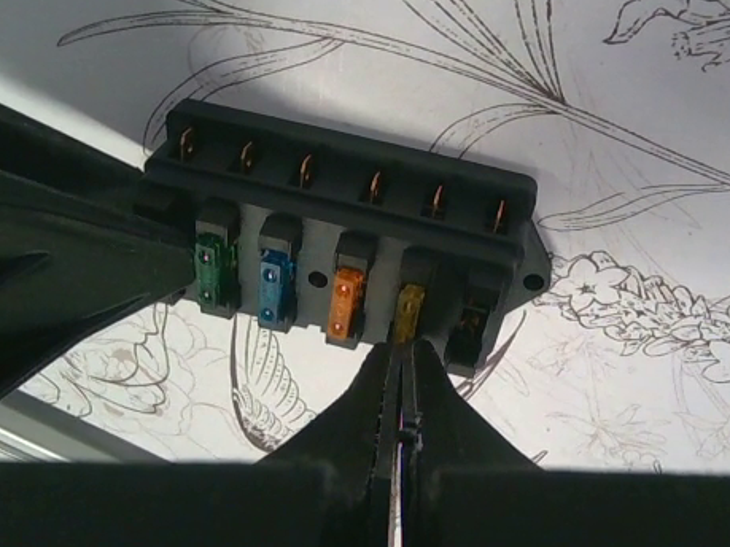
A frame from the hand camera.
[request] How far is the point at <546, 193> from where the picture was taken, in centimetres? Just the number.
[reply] 15.5
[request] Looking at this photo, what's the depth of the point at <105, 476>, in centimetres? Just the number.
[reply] 3.5
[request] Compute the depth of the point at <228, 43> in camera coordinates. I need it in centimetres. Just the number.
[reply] 15.2
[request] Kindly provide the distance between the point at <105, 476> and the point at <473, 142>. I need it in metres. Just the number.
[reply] 0.131
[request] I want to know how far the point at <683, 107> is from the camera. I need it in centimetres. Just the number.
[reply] 13.5
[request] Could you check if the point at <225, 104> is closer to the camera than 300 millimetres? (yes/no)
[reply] Yes.
